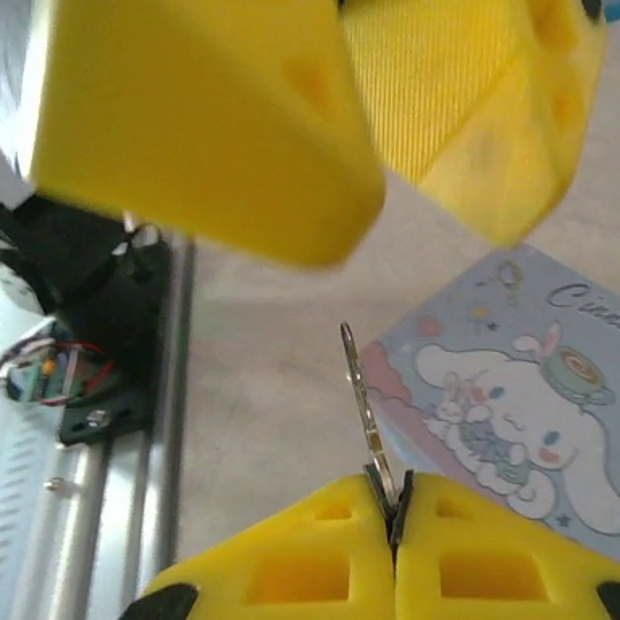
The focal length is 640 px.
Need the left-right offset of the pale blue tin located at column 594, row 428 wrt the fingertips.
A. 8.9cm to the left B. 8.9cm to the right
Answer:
B
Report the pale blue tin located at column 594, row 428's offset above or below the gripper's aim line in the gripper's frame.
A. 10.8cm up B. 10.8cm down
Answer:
B
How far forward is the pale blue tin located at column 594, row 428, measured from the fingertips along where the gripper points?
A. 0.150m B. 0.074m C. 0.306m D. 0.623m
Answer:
A
